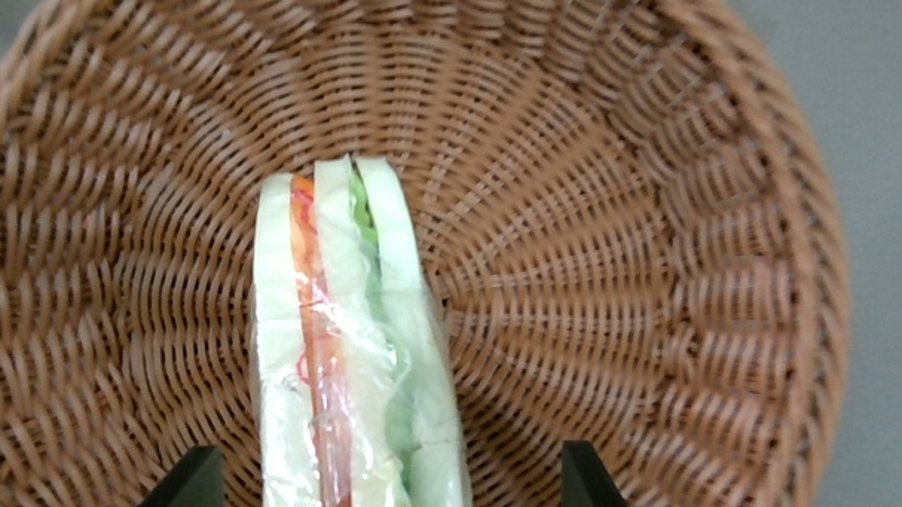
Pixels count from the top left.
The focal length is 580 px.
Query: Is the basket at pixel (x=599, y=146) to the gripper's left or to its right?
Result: right
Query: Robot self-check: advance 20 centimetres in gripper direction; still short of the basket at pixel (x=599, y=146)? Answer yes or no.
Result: no
